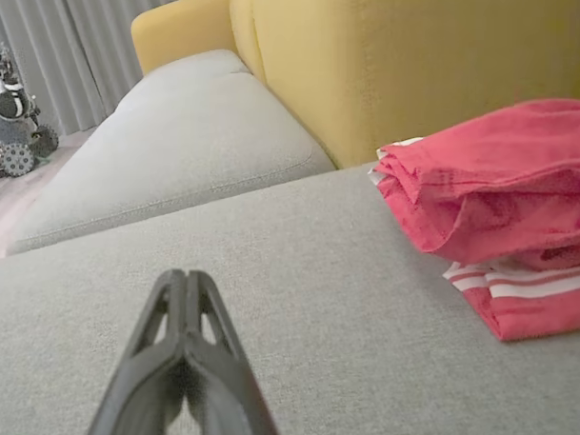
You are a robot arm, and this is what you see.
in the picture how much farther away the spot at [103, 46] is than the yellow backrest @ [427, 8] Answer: 288.0cm
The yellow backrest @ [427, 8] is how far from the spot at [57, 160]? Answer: 275.8cm
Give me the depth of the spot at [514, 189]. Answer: 27.4cm
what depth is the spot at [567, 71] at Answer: 67.4cm
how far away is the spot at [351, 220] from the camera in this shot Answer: 40.6cm
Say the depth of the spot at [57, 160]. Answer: 282.6cm
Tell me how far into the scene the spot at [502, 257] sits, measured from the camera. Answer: 30.3cm
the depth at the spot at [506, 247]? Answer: 27.6cm
